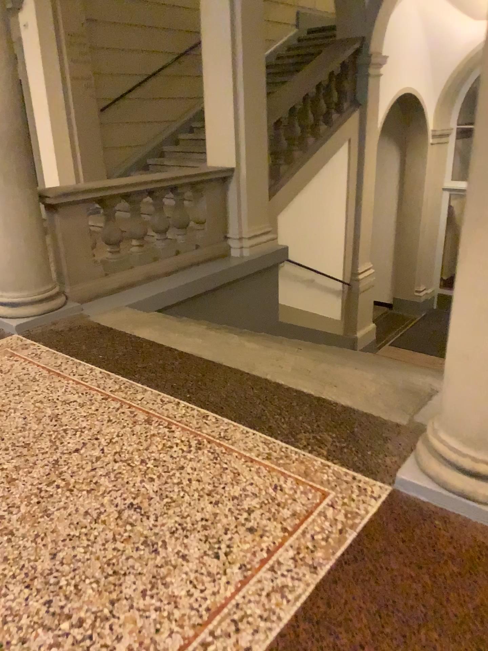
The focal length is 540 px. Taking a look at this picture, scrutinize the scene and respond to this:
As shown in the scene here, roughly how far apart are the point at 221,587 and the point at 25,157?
3129 millimetres

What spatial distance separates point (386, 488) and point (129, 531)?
39.0 inches

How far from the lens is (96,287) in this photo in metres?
4.38

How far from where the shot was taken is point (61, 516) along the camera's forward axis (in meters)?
2.02

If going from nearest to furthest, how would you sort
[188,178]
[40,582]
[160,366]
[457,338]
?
[40,582] < [457,338] < [160,366] < [188,178]

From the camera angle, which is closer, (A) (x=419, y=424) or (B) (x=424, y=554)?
(B) (x=424, y=554)

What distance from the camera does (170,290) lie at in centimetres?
470

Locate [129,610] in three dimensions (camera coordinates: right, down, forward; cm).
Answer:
(-34, 88, 163)

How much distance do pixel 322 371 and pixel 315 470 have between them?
3.03 feet

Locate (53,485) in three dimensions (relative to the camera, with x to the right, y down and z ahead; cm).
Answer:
(-77, 68, 219)

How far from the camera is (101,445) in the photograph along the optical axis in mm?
2453

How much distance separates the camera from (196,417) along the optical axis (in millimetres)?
2650

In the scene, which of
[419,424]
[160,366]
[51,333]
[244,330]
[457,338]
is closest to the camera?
[457,338]

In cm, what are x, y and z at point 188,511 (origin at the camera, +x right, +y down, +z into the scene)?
(-21, 73, 203)

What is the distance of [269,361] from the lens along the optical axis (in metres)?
3.22

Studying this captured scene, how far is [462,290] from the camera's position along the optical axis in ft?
6.25

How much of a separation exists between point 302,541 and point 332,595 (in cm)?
23

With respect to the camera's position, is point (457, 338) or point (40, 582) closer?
point (40, 582)

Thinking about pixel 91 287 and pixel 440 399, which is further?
pixel 91 287

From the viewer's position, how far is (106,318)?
3975 millimetres

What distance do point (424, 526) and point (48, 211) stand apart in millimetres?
3305

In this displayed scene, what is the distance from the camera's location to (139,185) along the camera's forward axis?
14.7ft

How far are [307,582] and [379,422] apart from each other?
1.02 meters
